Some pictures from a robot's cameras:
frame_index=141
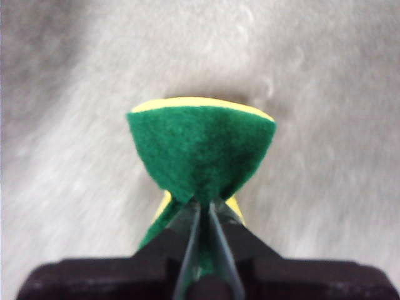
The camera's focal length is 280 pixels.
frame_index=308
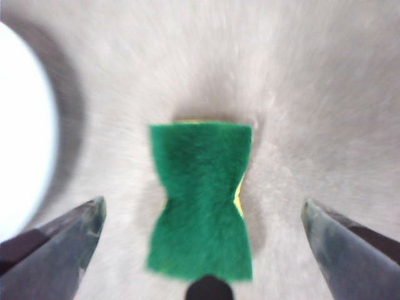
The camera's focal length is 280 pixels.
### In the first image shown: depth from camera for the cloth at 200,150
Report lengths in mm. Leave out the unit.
129

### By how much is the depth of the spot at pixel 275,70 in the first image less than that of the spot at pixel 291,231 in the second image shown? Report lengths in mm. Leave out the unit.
48

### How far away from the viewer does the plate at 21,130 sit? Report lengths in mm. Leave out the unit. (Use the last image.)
219

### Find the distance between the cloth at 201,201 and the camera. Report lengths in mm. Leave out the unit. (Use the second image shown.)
173

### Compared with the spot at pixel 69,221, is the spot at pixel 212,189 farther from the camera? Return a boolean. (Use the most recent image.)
True

